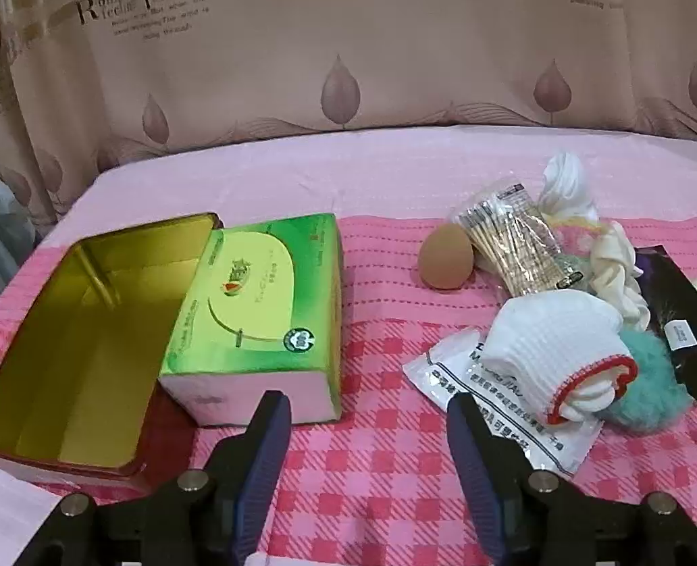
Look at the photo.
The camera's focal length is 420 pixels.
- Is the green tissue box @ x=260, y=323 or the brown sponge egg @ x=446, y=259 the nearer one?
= green tissue box
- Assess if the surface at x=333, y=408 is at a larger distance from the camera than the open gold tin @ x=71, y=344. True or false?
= false
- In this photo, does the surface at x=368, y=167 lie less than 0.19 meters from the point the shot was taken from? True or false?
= false
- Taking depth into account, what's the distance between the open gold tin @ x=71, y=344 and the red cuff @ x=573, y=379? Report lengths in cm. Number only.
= 38
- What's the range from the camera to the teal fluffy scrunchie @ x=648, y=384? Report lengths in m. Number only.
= 0.19
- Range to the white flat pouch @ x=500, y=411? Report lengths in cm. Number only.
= 21
